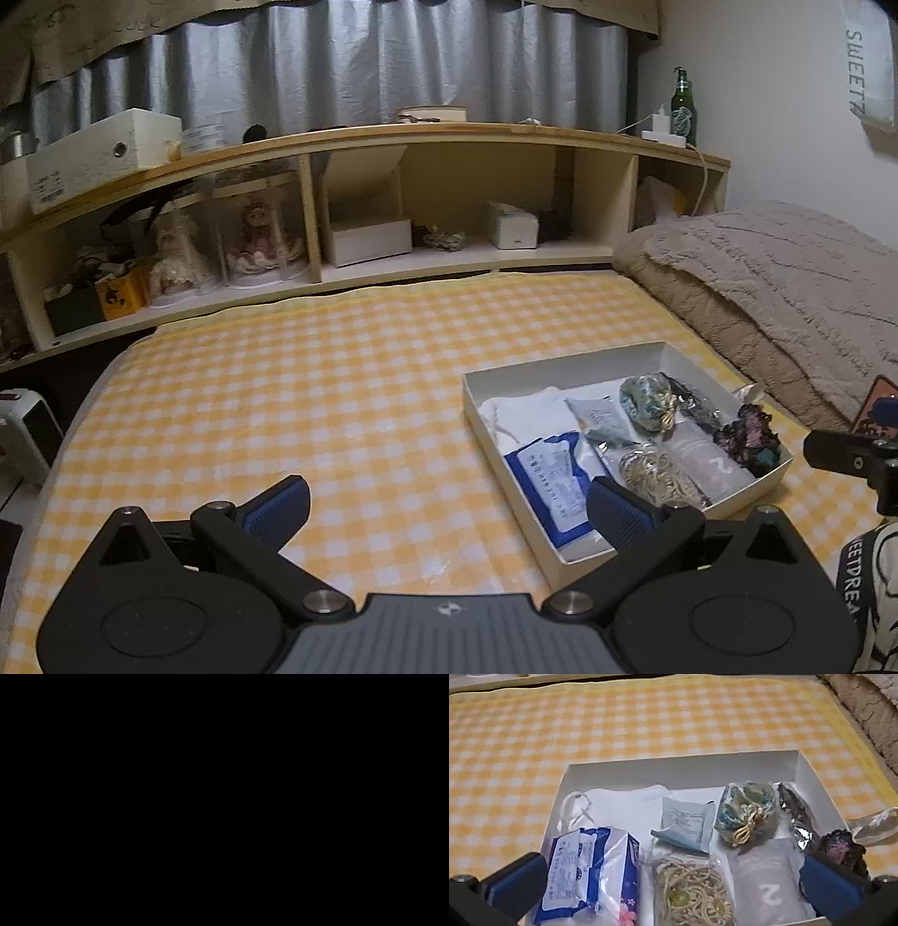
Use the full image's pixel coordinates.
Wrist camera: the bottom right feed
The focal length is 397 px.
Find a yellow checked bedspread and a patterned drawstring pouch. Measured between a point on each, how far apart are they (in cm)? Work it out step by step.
Yellow checked bedspread: at (457, 761), depth ≈ 59.7 cm
Patterned drawstring pouch: at (747, 808), depth ≈ 42.7 cm
Difference in the image plane ≈ 45.3 cm
Depth difference = 59.7 − 42.7 = 17.0 cm
Straight-line distance = √(difference in the image plane² + depth difference²) = √(45.3² + 17.0²) = 48.4 cm
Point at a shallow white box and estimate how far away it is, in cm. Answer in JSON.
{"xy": [686, 761], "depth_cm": 52.4}
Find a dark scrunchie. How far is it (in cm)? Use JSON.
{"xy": [841, 848], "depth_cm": 34.5}
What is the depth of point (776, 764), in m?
0.530
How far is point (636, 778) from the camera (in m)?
0.528
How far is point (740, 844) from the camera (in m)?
0.432
